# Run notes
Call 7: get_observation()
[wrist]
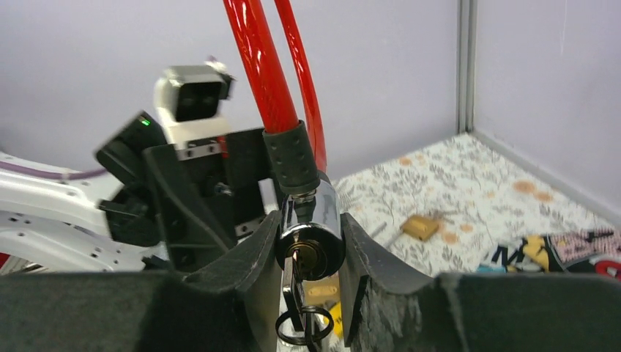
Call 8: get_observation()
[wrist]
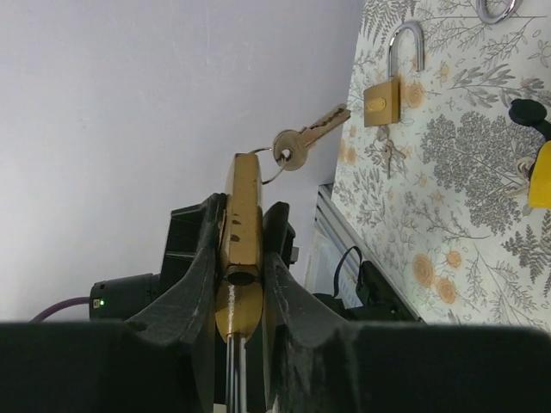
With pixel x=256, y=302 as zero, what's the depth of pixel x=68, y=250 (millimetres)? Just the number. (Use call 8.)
533
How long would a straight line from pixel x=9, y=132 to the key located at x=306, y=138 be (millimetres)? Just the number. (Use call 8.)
541
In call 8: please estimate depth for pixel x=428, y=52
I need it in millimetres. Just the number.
411
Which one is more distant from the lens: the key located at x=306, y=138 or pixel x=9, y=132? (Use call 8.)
pixel x=9, y=132
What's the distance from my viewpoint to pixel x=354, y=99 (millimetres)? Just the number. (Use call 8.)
575
